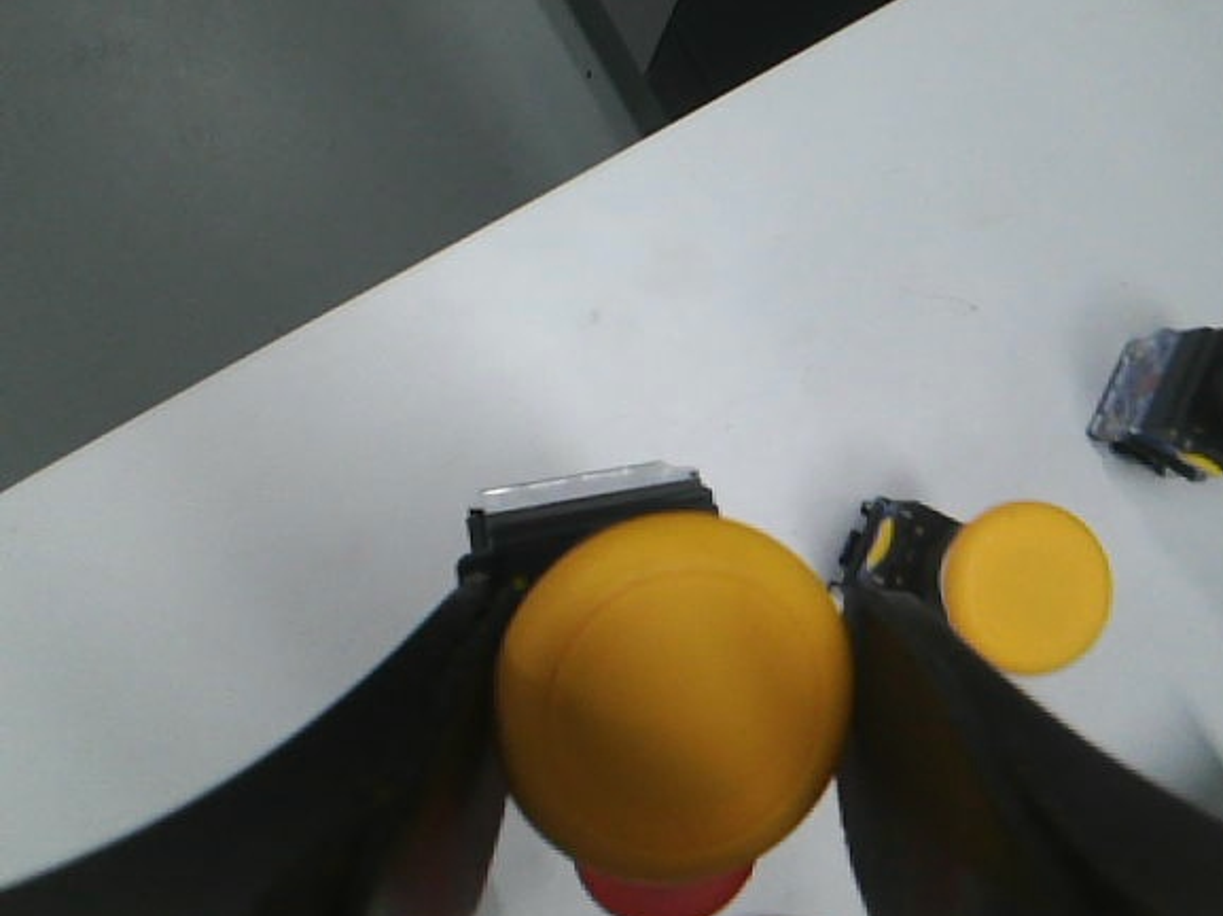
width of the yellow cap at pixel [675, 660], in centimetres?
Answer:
3.7 cm
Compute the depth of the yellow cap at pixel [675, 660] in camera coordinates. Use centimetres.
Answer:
10.4 cm
